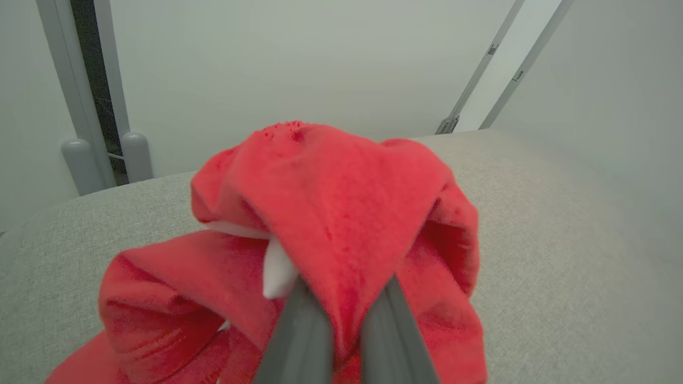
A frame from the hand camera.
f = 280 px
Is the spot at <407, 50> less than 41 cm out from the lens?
no
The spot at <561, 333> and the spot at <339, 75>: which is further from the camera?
spot at <339, 75>
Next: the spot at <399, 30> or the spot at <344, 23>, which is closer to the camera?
spot at <344, 23>
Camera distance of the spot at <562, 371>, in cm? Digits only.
22.7
